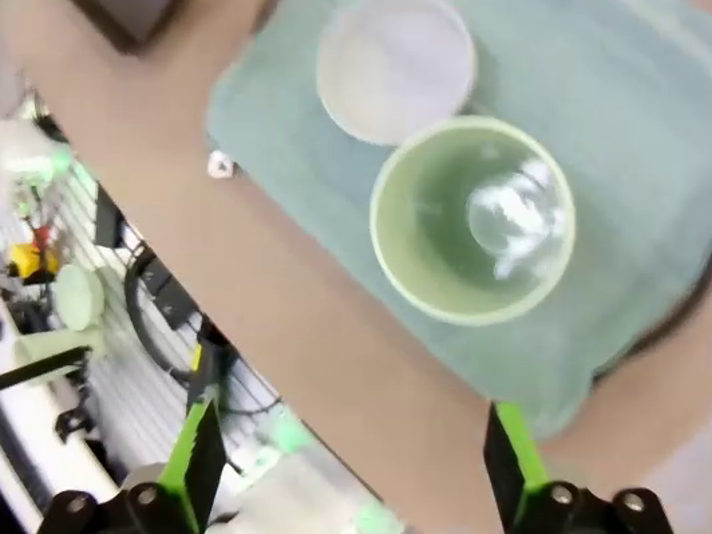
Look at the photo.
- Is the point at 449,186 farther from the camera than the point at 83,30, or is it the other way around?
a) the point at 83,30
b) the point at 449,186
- a
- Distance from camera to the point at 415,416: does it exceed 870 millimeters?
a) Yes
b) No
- b
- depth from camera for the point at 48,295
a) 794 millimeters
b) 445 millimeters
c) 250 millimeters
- a
